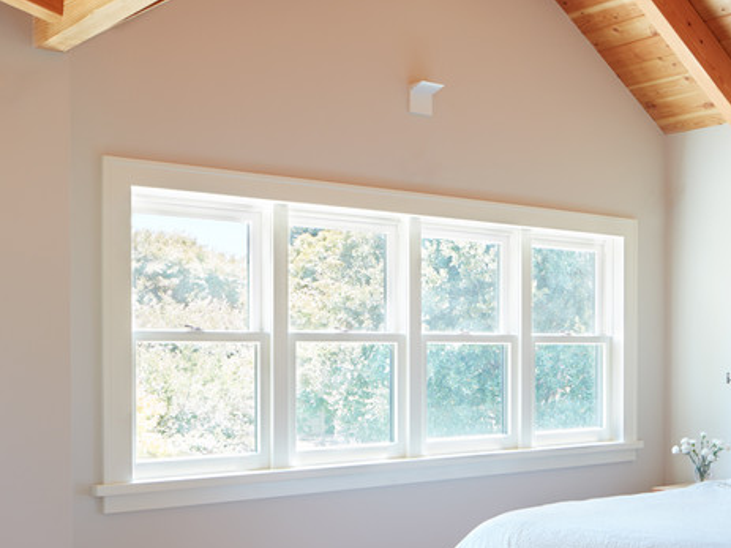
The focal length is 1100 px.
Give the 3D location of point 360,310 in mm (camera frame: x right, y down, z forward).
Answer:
(-13, 148, 4455)

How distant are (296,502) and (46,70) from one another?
1.78m

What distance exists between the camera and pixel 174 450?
3979 mm

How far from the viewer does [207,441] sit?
13.3 ft

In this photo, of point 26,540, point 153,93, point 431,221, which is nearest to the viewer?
point 26,540

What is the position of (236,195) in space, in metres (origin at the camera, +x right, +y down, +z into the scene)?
(-0.45, -0.27, 4.03)

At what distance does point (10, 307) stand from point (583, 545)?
67.4 inches

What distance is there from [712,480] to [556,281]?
118cm

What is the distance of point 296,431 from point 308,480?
7.8 inches

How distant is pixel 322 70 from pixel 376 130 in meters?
0.31

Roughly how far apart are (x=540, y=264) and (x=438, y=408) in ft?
2.89

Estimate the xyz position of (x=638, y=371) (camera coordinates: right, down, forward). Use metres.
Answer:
(1.34, 0.48, 5.24)

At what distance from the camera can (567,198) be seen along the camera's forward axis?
5011 mm

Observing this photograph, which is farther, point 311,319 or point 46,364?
point 311,319

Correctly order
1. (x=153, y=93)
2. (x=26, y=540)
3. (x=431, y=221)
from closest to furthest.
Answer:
(x=26, y=540)
(x=153, y=93)
(x=431, y=221)

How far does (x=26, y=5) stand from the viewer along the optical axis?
3.00m

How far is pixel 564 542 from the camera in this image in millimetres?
3077

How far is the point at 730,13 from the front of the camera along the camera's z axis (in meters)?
4.55

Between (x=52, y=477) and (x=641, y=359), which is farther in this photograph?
(x=641, y=359)

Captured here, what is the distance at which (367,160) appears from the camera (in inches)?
172

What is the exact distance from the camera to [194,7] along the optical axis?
400 centimetres

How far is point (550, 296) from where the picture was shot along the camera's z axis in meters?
5.06
